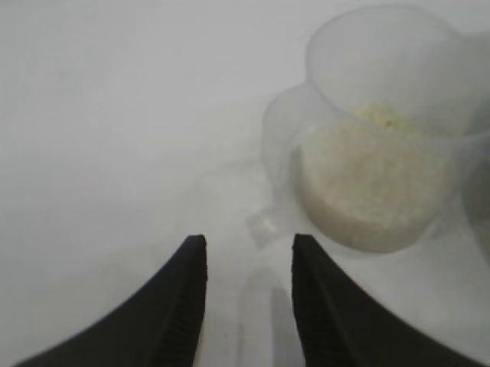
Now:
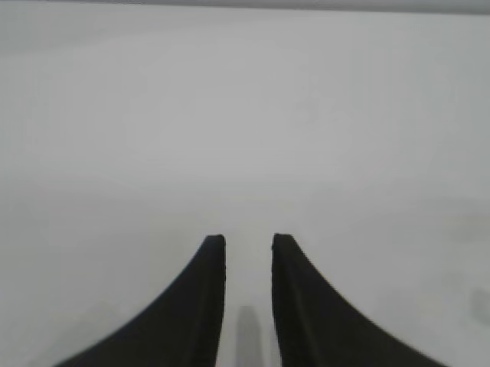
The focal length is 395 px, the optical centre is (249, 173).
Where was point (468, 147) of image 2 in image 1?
[238, 80]
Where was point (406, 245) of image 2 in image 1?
[170, 190]
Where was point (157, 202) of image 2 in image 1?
out of view
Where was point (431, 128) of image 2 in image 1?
[204, 69]
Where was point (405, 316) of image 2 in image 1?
[162, 259]
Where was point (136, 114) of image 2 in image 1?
out of view
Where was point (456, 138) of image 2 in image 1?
[228, 72]
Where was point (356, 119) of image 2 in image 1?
[127, 77]
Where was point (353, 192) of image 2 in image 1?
[118, 151]
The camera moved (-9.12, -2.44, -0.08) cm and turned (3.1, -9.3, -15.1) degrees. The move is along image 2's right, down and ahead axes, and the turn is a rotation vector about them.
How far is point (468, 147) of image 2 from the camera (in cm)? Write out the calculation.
Same point in image 1: (238, 80)
Lens distortion: small
Without the rotation = (238, 80) rotated by (-3.1, 9.3, 15.1) degrees = (323, 110)
Disparity in x = 323 - 468 = -145 px
Pixels from centre = 323 - 249 = 74 px
Depth = (focal length * move right - pixels from centre * move ahead) / disparity = (395 * (-9.12) - 74 * (-0.08)) / (-145) = (-3602.4 - (-5.92)) / (-145) = -3596.48 / (-145) = 24.8 cm
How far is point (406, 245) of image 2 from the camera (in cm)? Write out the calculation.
Same point in image 1: (170, 190)
Lens distortion: small
Without the rotation = (170, 190) rotated by (-3.1, 9.3, 15.1) degrees = (230, 198)
Disparity in x = 230 - 406 = -176 px
Pixels from centre = 230 - 249 = -19 px
Depth = (focal length * move right - pixels from centre * move ahead) / disparity = (395 * (-9.12) - (-19) * (-0.08)) / (-176) = (-3602.4 - 1.52) / (-176) = -3603.92 / (-176) = 20.5 cm
